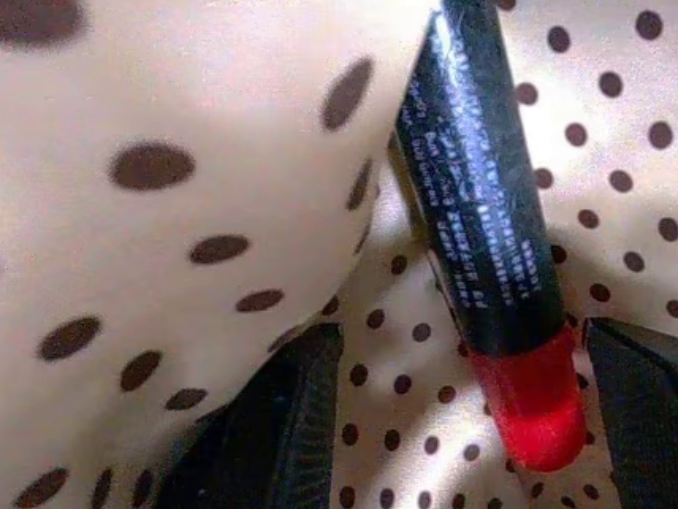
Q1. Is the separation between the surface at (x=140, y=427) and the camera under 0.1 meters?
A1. yes

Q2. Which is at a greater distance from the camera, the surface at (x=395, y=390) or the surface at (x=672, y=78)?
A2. surface at (x=395, y=390)

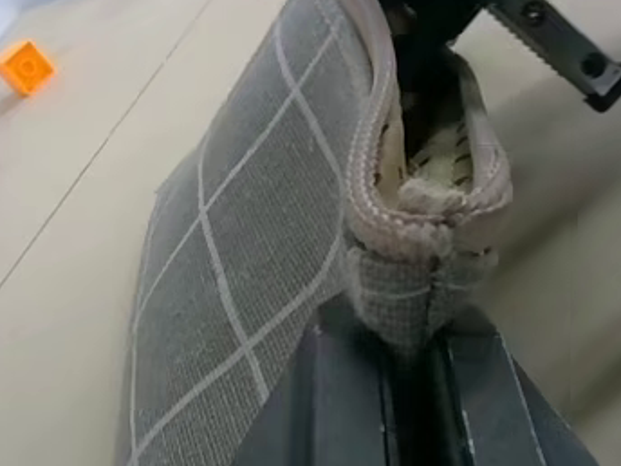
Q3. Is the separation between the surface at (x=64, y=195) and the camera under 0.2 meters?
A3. no

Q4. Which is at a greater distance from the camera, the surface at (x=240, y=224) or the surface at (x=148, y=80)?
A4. surface at (x=148, y=80)

